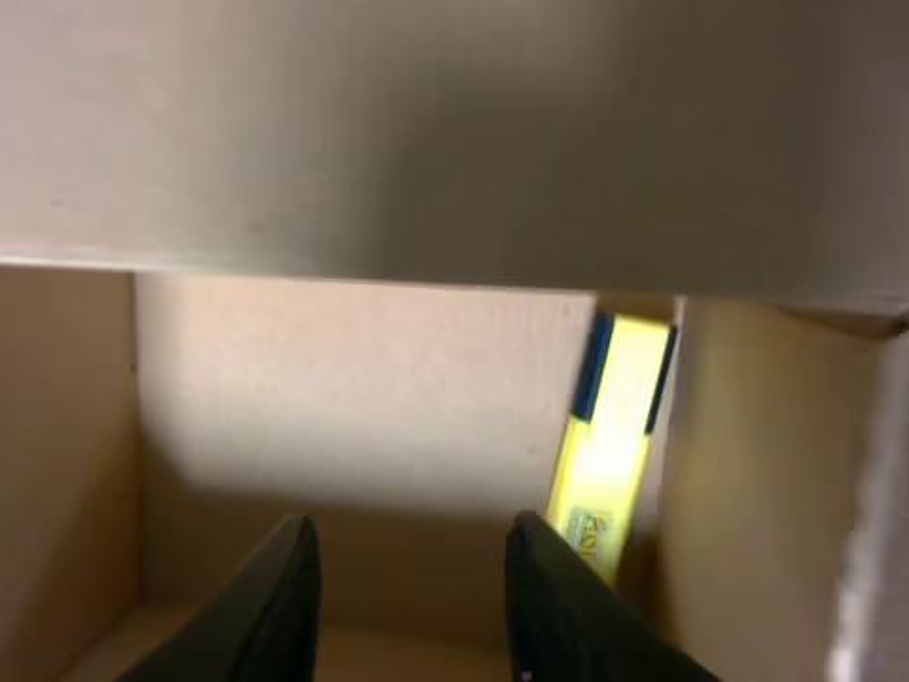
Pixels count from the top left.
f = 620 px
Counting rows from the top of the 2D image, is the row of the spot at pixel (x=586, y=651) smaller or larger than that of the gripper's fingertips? The row number is larger for the spot at pixel (x=586, y=651).
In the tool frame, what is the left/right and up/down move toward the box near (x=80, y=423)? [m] It's 0.102 m left and 0.031 m down in the gripper's frame.
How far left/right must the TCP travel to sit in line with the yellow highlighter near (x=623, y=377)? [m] Probably 0.063 m right.
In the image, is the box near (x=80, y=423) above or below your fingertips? In the image, the box near (x=80, y=423) is above the fingertips.
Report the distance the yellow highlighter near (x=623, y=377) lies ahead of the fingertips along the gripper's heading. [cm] Something like 9.0 cm.
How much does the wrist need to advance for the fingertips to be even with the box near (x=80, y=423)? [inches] Around 3.5 in forward.
